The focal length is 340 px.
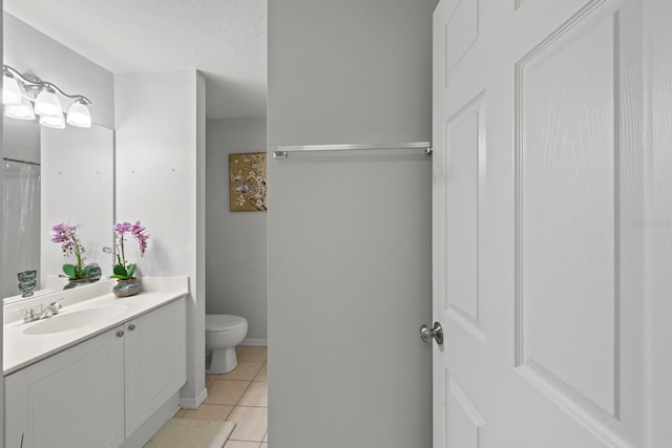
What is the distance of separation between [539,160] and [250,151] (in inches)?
140

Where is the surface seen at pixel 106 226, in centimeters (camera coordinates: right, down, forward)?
(-169, 2, 248)

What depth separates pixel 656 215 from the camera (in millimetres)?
358

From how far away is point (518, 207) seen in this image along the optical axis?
24.5 inches

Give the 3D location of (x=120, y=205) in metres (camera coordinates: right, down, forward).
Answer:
(-1.65, -0.14, 2.56)

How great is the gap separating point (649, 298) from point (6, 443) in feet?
6.21

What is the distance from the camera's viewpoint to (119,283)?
2371mm

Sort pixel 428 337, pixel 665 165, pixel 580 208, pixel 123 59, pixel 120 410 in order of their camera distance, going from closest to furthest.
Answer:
pixel 665 165, pixel 580 208, pixel 428 337, pixel 120 410, pixel 123 59

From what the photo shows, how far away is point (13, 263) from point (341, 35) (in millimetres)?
2128

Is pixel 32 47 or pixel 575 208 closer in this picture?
pixel 575 208

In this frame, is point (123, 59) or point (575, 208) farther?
point (123, 59)

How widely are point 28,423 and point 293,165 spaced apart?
4.72 ft

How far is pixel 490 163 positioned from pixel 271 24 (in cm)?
108

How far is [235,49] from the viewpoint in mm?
2271

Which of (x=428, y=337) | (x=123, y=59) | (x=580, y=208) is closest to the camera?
(x=580, y=208)

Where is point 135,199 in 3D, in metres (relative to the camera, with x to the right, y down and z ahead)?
(-1.52, -0.18, 2.55)

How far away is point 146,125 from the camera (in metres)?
2.54

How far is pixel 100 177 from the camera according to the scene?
2.44 metres

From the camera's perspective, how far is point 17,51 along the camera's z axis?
1854 millimetres

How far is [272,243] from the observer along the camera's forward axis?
1.35 metres

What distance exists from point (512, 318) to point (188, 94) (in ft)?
8.73

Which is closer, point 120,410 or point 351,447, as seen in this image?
point 351,447

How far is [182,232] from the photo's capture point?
2.53m
